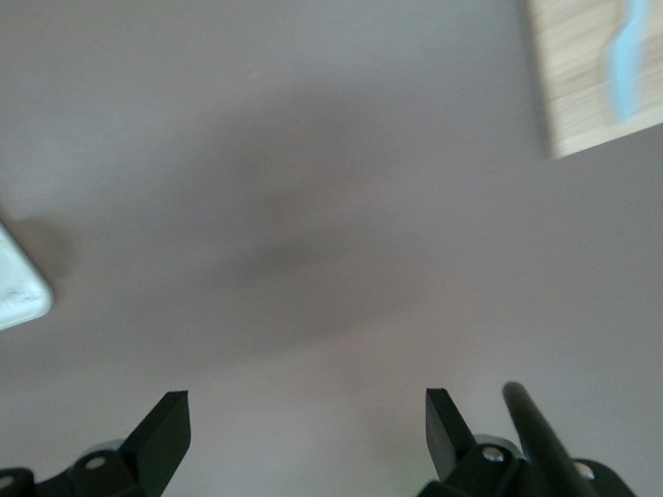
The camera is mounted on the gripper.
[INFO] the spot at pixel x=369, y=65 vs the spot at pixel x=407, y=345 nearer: the spot at pixel x=369, y=65
